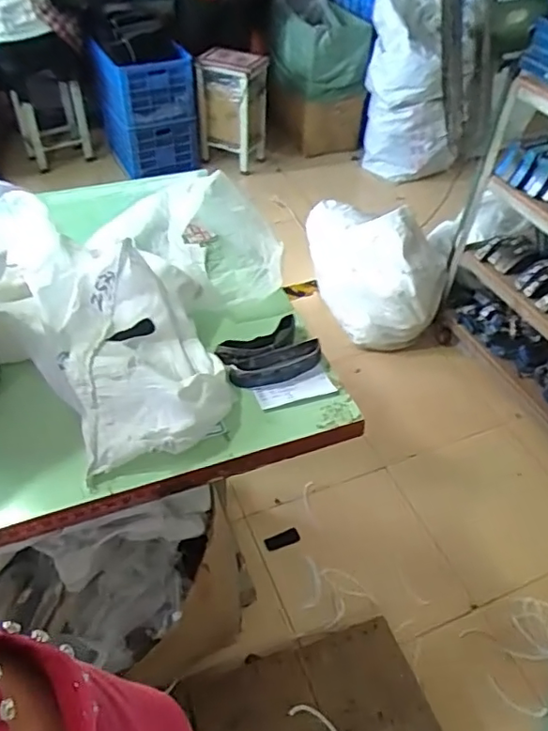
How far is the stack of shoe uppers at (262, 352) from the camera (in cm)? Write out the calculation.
Edge pixels: (228, 376), (318, 339)
True span ≈ 19.5 cm
Span in pixels = √((318 - 228)² + (376 - 339)²) = 97 px
Focal length ≈ 560 px
Distance from the camera = focal length · true span / span in pixels = 560 · 19.5 / 97 = 112.6 cm
